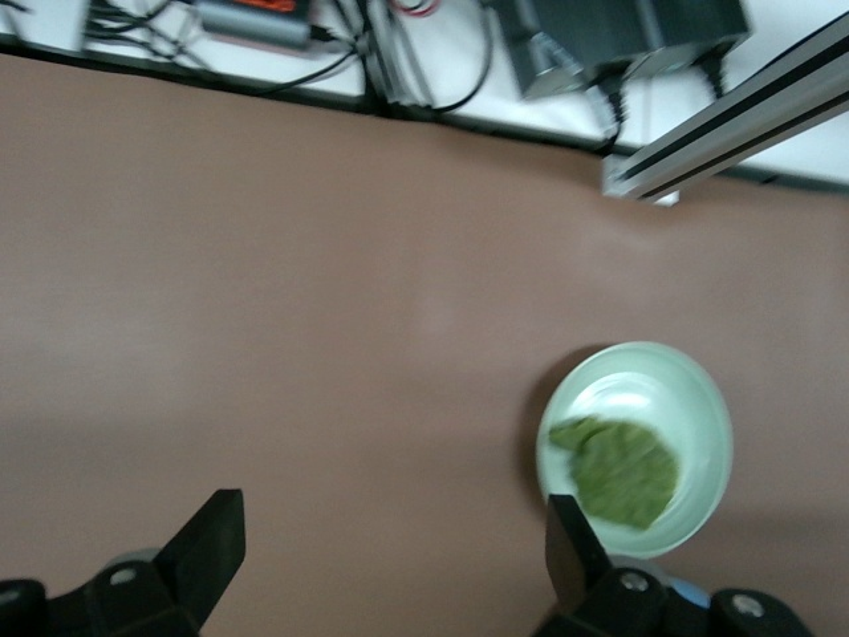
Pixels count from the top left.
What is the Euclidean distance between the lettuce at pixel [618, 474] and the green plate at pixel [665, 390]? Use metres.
0.097 metres
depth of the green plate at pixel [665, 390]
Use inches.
19.8 inches
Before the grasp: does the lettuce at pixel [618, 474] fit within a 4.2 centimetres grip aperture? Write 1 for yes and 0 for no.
0
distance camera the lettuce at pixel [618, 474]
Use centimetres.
47.5 centimetres
